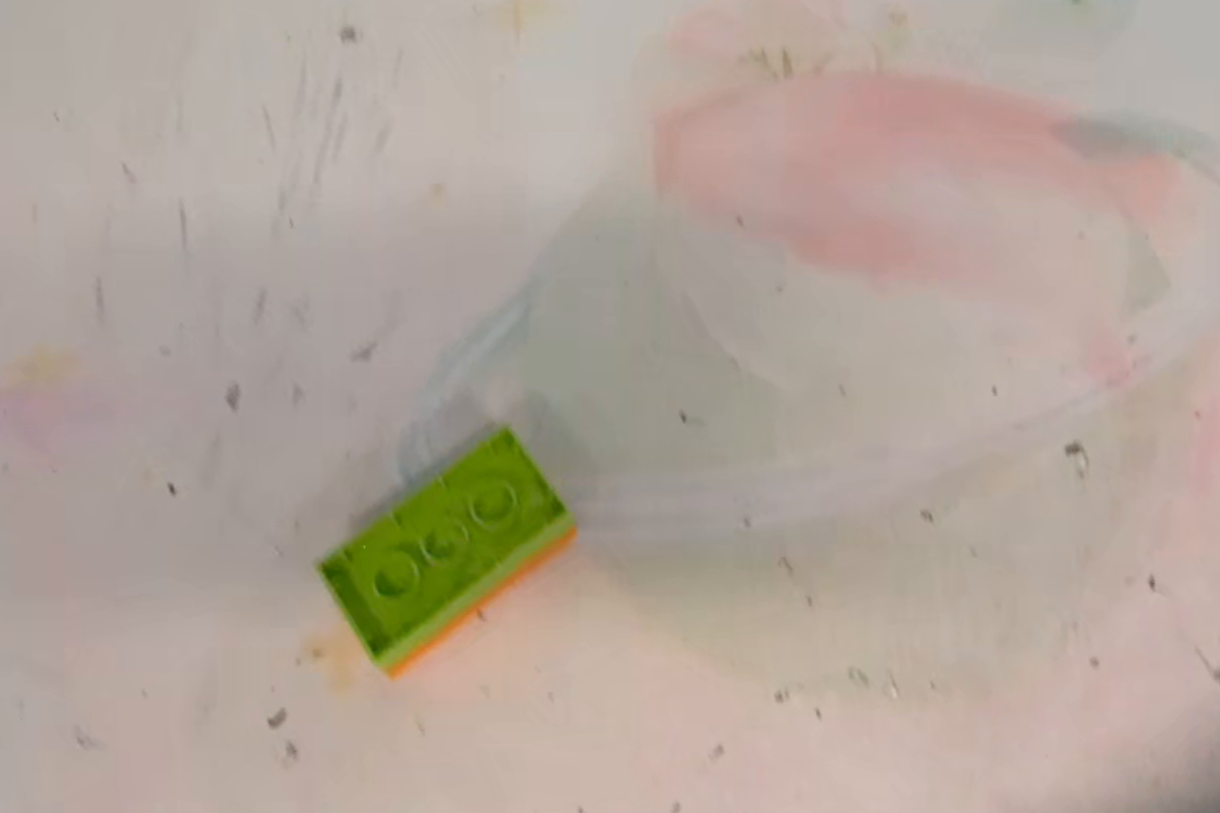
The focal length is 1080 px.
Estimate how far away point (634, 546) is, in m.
0.316
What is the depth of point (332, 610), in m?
0.317
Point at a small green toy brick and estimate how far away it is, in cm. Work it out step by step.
Position in the image: (475, 530)
Endpoints: (353, 622), (545, 478)
Apparent span = sqrt((545 - 353)^2 + (622 - 478)^2) = 240 px
Actual span: about 6.3 cm
Depth = focal length * actual span / apparent span = 1080 * 6.3 / 240 = 28.4 cm
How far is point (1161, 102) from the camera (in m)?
0.359
